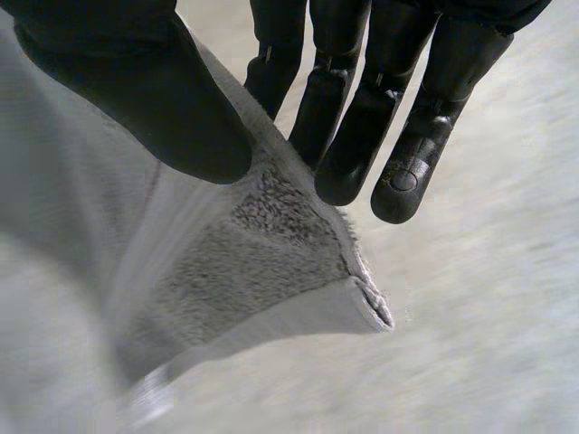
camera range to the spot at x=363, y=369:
52.8 centimetres
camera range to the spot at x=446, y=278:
55.3 centimetres
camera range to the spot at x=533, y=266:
55.4 centimetres
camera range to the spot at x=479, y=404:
52.0 centimetres
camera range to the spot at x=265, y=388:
51.9 centimetres
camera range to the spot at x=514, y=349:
53.5 centimetres
